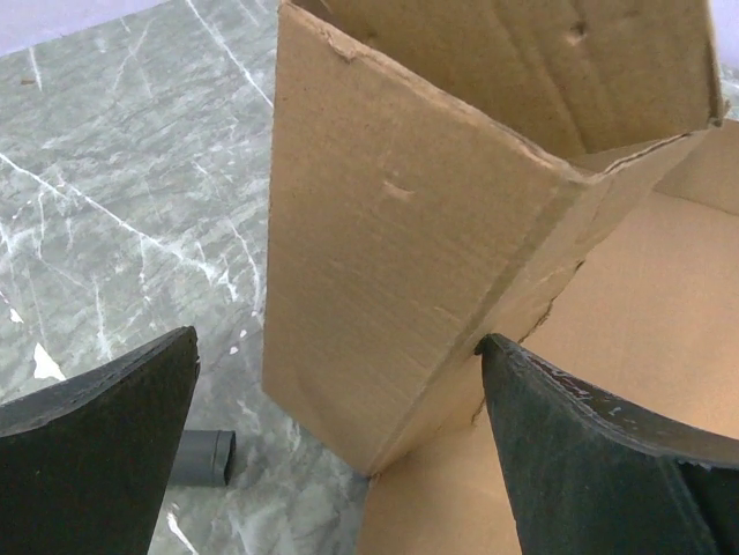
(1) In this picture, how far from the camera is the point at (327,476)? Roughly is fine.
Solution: About 22 cm.
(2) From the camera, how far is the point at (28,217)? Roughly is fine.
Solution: About 30 cm.
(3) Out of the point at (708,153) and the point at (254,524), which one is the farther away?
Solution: The point at (708,153).
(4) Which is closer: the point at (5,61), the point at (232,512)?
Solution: The point at (232,512).
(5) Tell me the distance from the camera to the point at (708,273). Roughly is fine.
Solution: About 31 cm.
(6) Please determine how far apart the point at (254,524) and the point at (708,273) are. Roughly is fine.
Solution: About 30 cm.
